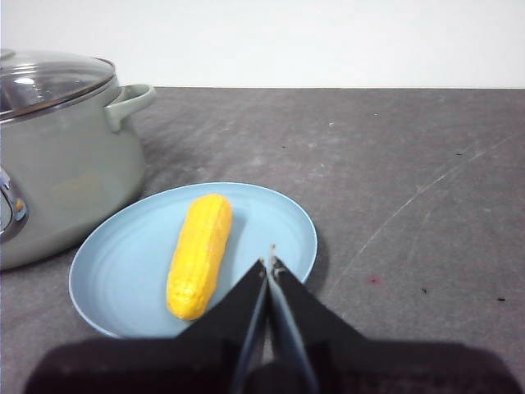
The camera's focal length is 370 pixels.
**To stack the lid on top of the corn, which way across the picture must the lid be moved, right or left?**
Right.

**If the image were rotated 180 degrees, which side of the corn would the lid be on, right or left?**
Right.

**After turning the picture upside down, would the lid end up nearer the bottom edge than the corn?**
Yes.

